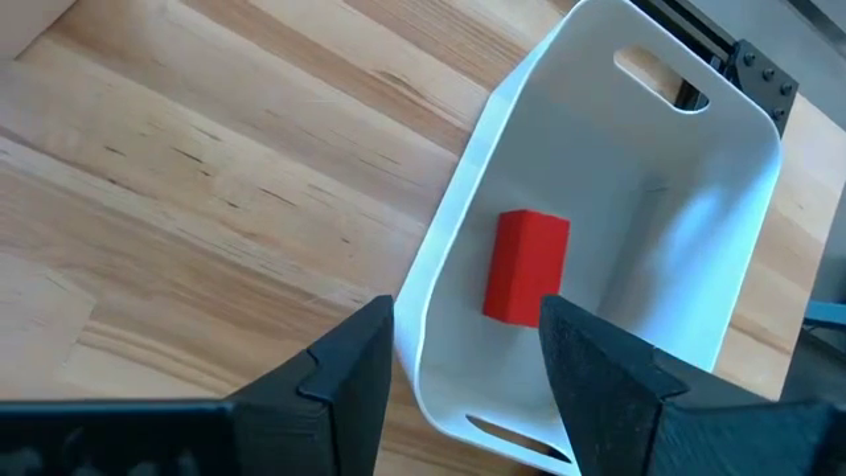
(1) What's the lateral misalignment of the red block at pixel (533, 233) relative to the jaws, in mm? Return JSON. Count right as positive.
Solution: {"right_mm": 43}
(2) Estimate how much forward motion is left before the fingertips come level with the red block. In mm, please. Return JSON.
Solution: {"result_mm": 120}
